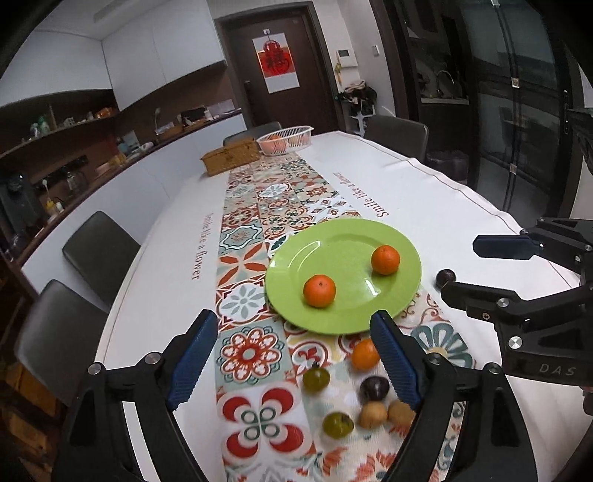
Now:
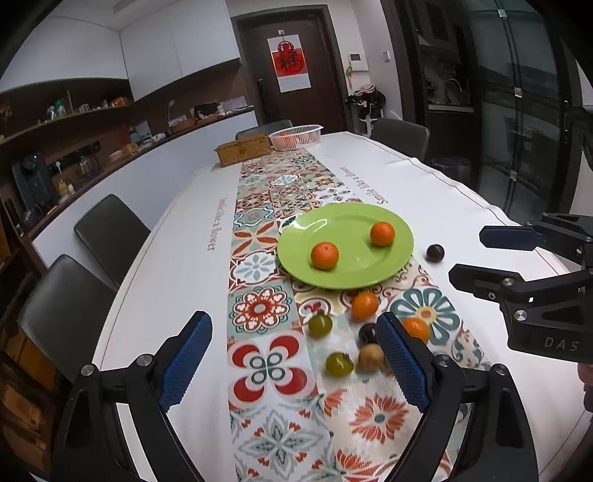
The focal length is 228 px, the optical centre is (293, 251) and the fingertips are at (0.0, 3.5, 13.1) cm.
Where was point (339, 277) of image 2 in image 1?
[336, 317]
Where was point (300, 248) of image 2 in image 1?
[291, 281]
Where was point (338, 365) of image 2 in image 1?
[337, 428]
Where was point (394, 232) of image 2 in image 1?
[399, 258]
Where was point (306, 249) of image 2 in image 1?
[298, 282]
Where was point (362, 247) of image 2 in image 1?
[362, 276]
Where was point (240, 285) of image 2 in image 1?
[227, 324]
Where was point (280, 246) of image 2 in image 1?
[268, 277]
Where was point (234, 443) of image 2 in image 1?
out of view
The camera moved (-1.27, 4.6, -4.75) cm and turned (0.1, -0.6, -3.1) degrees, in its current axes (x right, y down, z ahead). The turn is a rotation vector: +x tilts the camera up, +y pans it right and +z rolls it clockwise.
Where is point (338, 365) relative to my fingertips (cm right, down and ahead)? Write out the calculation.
Same point in image 1: (337, 428)
Lens distortion: too large to triangulate
Depth by eye ~ 20.0 cm
Right of the camera ~ 4.4 cm
Down from the camera ~ 11.0 cm
Offset = (right, down, depth) - fingertips = (4.4, 11.0, 20.0) - (0.0, 3.5, 13.1) = (4.4, 7.5, 6.9) cm
If I closed now, would that point be between the fingertips? no
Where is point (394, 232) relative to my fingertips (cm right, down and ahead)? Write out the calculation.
Same point in image 1: (399, 258)
Lens distortion: too large to triangulate
Depth by eye ~ 33.0 cm
Right of the camera ~ 15.7 cm
Down from the camera ~ -3.0 cm
Offset = (right, down, depth) - fingertips = (15.7, -3.0, 33.0) - (0.0, 3.5, 13.1) = (15.7, -6.5, 19.9) cm
If I closed now, would that point be between the fingertips? no
